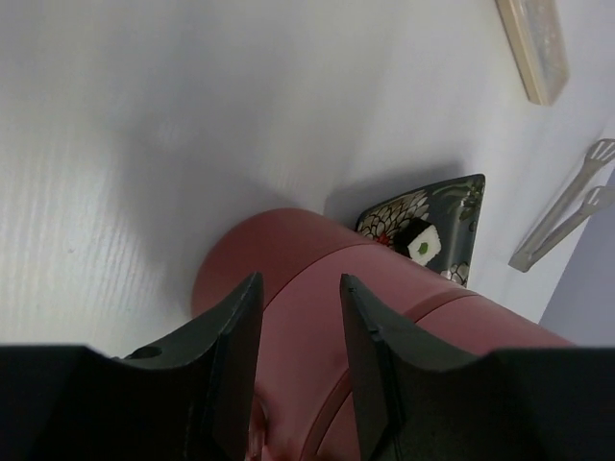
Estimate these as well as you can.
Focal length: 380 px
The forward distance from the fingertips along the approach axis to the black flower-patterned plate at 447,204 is 19.9 cm.
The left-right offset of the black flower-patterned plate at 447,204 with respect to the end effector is 14.7 cm right.
